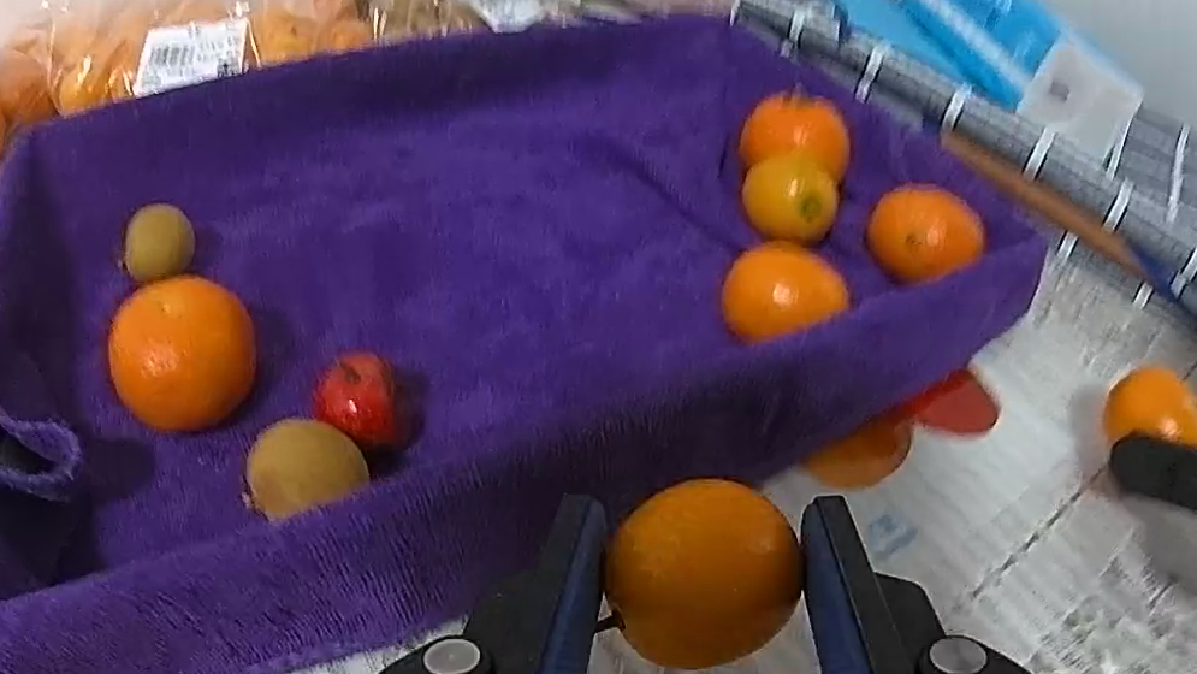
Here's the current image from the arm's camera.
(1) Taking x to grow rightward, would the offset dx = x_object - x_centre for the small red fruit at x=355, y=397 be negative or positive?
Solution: negative
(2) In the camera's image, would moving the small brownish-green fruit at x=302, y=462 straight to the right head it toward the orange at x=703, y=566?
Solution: yes
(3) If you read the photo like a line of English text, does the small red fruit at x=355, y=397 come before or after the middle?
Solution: before
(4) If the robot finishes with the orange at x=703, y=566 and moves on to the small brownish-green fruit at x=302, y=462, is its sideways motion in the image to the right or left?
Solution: left
